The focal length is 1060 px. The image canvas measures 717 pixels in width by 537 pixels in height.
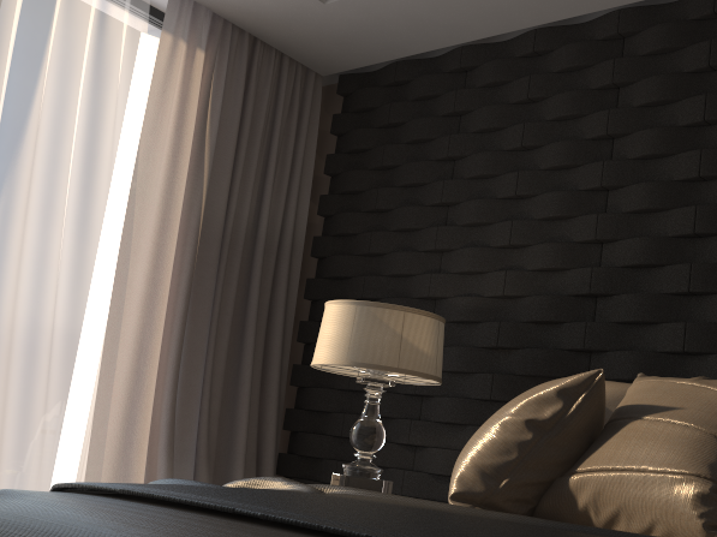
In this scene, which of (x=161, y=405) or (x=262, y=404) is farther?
(x=262, y=404)

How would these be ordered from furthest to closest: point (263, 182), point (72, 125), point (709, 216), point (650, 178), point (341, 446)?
point (263, 182), point (341, 446), point (72, 125), point (650, 178), point (709, 216)

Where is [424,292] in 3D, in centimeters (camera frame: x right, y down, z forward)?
(27, 10, 432)

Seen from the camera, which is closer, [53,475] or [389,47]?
[53,475]

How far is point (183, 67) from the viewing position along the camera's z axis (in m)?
4.52

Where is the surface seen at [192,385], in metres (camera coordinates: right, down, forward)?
(-0.68, 0.48, 4.44)

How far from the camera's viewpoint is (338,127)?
5.00 meters

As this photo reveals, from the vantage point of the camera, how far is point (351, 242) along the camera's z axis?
188 inches

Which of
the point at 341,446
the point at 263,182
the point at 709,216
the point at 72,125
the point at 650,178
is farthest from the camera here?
the point at 263,182

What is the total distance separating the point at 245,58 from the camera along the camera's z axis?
15.5 feet

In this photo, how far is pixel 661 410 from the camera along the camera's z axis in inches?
91.5

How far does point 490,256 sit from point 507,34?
1001mm

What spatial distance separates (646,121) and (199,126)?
1.88 meters

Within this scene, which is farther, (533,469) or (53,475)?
(53,475)

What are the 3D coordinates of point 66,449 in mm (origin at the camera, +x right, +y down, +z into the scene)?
(-1096, 684, 4106)

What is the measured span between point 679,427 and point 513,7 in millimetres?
2277

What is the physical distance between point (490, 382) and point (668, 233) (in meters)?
0.89

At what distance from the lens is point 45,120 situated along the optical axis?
4.04m

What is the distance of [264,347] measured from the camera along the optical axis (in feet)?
15.9

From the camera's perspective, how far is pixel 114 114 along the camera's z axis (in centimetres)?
422

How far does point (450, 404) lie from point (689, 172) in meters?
1.28

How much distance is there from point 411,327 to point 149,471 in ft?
4.61

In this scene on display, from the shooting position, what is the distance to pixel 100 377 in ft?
13.7
